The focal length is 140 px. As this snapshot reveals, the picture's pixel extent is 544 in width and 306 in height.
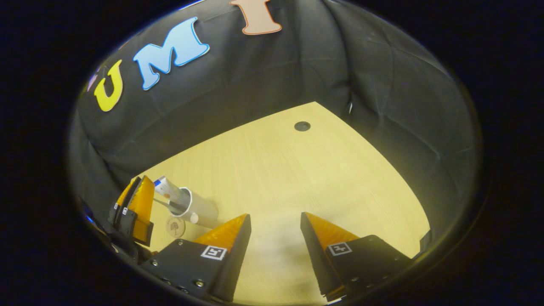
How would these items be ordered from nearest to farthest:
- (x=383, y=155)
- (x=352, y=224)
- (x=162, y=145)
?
(x=352, y=224), (x=383, y=155), (x=162, y=145)

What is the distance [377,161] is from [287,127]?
32.8 cm

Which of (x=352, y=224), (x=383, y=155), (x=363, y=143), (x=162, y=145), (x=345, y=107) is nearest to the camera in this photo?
(x=352, y=224)

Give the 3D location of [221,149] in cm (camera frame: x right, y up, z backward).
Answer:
(-19.1, 3.0, -47.9)

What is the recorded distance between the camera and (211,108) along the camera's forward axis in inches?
19.57

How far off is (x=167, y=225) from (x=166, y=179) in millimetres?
263

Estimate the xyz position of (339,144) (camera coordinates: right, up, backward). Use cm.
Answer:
(19.8, 4.0, -36.9)

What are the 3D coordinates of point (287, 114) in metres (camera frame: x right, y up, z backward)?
(0.062, 0.199, -0.541)

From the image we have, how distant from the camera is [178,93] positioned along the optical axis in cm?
39.6

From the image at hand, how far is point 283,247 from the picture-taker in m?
0.22

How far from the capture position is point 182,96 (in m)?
0.41

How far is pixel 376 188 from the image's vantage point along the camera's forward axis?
0.25m

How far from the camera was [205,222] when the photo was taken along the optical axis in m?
0.21

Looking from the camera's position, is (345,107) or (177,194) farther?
(345,107)

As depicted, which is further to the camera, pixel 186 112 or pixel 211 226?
pixel 186 112

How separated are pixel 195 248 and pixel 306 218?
4.51 inches

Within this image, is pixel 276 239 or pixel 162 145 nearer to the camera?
pixel 276 239

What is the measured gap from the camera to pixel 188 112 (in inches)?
18.62

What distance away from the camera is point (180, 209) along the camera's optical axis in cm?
23.2

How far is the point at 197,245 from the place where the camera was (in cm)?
6.5

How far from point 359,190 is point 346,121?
57.3cm

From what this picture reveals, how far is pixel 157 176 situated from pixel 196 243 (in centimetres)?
62.3

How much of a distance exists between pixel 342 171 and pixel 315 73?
52.3cm
